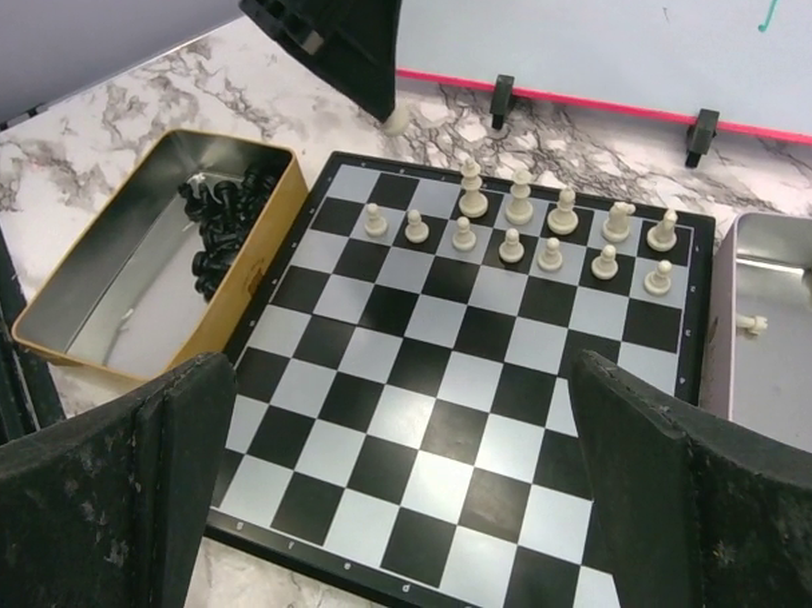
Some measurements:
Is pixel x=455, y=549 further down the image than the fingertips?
Yes

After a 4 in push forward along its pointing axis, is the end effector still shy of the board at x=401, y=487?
No

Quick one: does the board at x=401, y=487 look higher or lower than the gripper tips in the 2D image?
Lower

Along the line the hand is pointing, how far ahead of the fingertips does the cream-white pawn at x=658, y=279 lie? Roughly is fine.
6 in

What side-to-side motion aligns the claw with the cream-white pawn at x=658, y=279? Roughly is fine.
Right by 6 in

